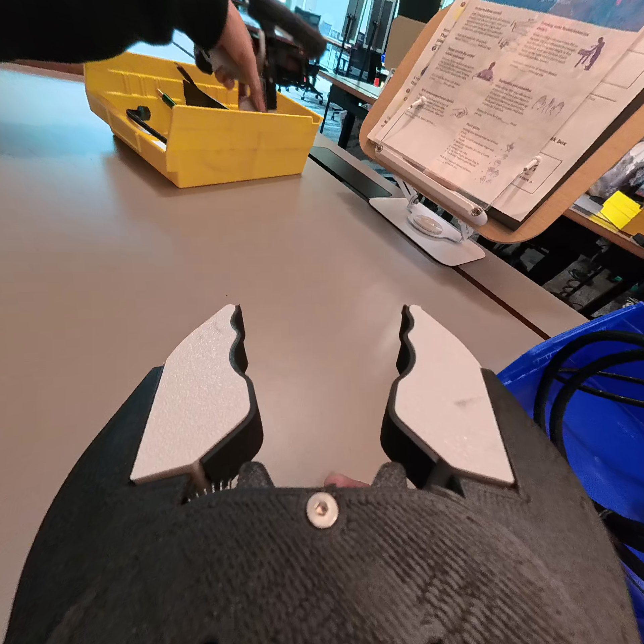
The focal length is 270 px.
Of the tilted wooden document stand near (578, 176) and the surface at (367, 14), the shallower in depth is the tilted wooden document stand near (578, 176).
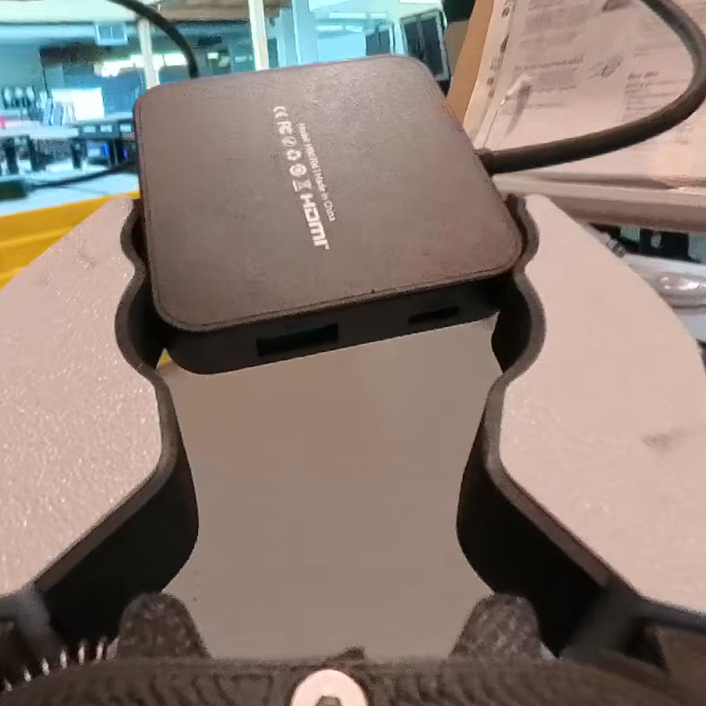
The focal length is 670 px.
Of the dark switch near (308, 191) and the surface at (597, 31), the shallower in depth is the dark switch near (308, 191).
